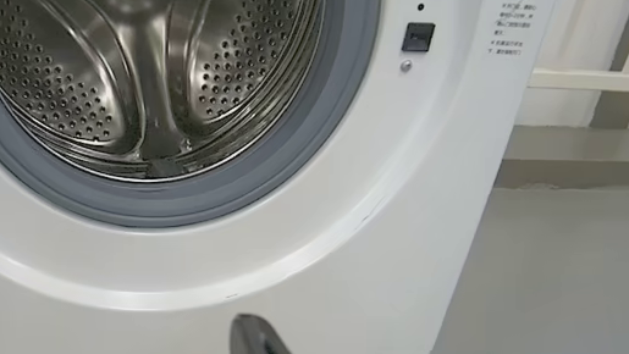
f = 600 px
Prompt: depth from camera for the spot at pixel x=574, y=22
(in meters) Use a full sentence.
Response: From the lens, the spot at pixel x=574, y=22 is about 1.480 meters away.

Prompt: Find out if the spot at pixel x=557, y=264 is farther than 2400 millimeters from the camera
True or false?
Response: false

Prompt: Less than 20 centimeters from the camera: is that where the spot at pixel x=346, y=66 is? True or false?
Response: false

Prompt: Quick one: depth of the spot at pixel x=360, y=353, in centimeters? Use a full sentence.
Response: The camera sees the spot at pixel x=360, y=353 at a depth of 59.5 centimeters.

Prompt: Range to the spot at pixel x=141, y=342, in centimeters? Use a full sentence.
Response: Looking through the camera, the spot at pixel x=141, y=342 is about 51.0 centimeters away.

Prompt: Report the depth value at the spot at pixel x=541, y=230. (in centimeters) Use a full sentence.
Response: The estimated depth of the spot at pixel x=541, y=230 from the camera is 130.3 centimeters.

